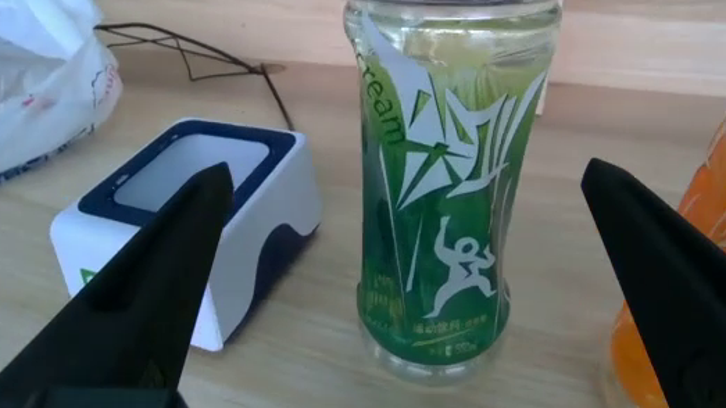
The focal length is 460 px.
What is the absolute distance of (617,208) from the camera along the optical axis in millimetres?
103

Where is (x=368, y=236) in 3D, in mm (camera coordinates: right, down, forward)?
(2, 12, 176)

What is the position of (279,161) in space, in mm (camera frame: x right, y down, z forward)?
(-45, -23, 248)

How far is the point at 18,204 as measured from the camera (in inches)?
13.79

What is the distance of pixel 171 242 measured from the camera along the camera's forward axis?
9.2 centimetres

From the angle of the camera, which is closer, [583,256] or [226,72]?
[583,256]

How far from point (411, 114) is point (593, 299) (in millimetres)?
172

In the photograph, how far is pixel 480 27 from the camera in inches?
4.52

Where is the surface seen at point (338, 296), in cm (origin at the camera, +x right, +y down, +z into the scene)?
(-1.4, 5.0, 25.3)

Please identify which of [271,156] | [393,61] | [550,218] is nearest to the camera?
[393,61]

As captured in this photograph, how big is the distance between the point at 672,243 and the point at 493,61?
0.061 metres

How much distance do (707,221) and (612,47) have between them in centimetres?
39.3

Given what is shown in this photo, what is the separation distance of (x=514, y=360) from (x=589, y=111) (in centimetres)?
30.4

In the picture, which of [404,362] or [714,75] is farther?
[714,75]

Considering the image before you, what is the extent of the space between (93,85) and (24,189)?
11.0cm

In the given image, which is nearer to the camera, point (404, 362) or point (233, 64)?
point (404, 362)

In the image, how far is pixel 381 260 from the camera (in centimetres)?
17.4

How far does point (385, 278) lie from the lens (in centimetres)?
17.6

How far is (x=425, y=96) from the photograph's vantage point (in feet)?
0.412

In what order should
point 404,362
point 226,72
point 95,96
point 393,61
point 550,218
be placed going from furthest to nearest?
point 226,72, point 95,96, point 550,218, point 404,362, point 393,61

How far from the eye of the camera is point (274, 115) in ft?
1.521

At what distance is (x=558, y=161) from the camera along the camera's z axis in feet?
1.171
